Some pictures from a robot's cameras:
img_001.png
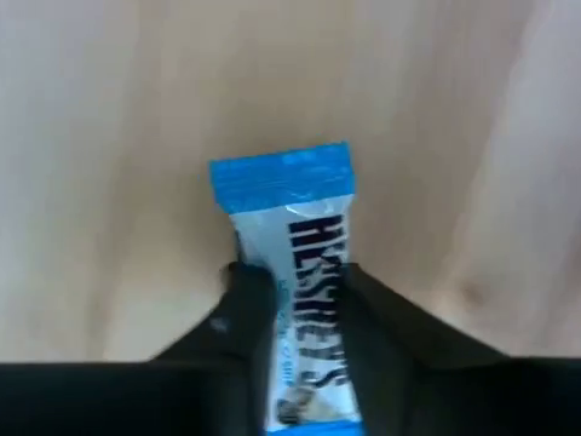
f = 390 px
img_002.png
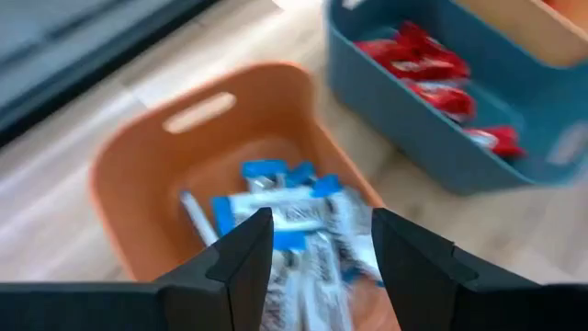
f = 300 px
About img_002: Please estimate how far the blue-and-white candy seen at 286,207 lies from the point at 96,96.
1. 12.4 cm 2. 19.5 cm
2

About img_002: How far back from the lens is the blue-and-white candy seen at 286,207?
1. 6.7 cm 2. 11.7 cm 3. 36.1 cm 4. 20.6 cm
4

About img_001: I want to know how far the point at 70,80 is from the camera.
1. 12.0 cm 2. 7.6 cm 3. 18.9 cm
2

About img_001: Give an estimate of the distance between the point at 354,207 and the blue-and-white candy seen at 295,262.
1.8 cm

